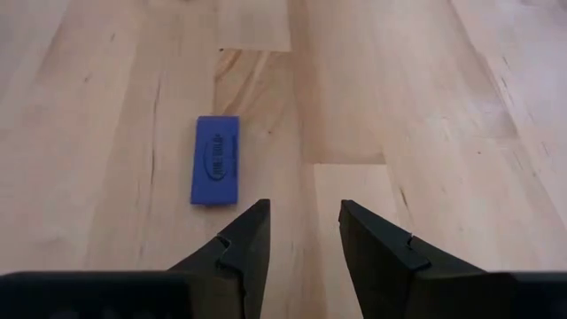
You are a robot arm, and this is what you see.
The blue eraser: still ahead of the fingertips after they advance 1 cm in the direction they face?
yes

